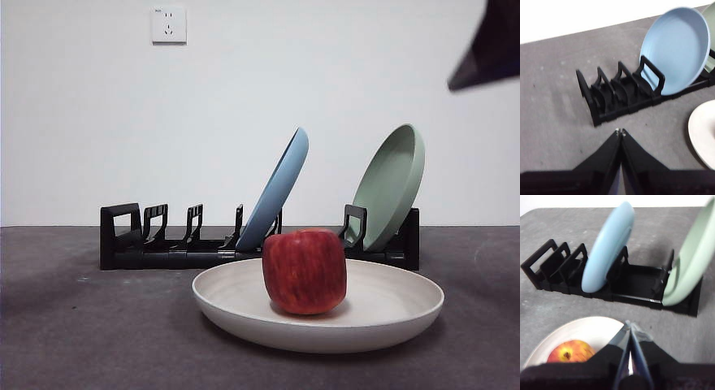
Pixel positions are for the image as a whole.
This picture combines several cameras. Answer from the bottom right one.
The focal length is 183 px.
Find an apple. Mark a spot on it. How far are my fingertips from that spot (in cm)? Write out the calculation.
Where the fingertips would meet: pixel (630, 327), depth ≈ 13.4 cm
Apple: pixel (570, 352), depth ≈ 26.6 cm
Ahead = object depth − fingertip depth = 26.6 − 13.4 = 13.2 cm
Right of the fingertips ≈ -8.6 cm
Down from the fingertips ≈ 6.1 cm
Distance = √(ahead² + right² + down²) = √(13.2² + (-8.6)² + 6.1²) = 16.9 cm
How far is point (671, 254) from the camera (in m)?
0.384
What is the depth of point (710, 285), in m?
0.395
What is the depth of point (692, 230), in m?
0.359
